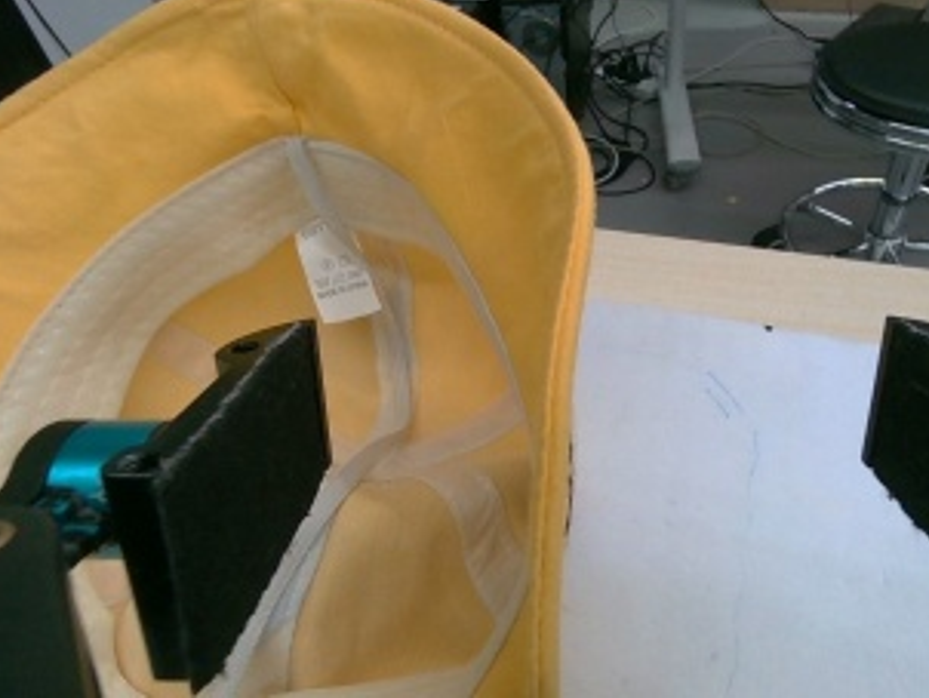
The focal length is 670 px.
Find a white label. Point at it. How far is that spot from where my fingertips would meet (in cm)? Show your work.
Where the fingertips would meet: pixel (578, 367), depth ≈ 11.2 cm
White label: pixel (336, 275), depth ≈ 21.1 cm
Ahead = object depth - fingertip depth = 21.1 - 11.2 = 9.9 cm
Right of the fingertips ≈ -6.8 cm
Down from the fingertips ≈ -2.3 cm
Straight-line distance = √(ahead² + right² + down²) = √(9.9² + (-6.8)² + (-2.3)²) = 12.2 cm
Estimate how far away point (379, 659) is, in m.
0.161
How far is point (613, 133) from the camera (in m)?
1.713
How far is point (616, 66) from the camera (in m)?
1.917
